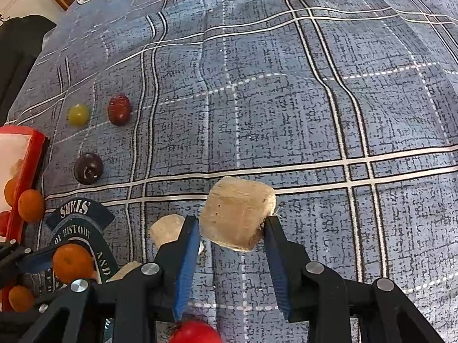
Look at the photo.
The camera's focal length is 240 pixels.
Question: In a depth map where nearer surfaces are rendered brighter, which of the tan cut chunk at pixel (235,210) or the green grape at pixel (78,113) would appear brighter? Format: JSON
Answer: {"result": "the tan cut chunk"}

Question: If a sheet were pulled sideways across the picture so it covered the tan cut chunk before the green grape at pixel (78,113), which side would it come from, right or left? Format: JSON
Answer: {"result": "right"}

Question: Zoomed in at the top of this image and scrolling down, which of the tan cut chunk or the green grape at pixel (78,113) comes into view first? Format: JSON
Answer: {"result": "the green grape"}

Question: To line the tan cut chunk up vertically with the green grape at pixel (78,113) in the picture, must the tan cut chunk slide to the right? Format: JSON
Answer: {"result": "no"}

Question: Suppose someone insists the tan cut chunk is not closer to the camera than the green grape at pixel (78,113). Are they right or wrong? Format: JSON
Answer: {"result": "wrong"}

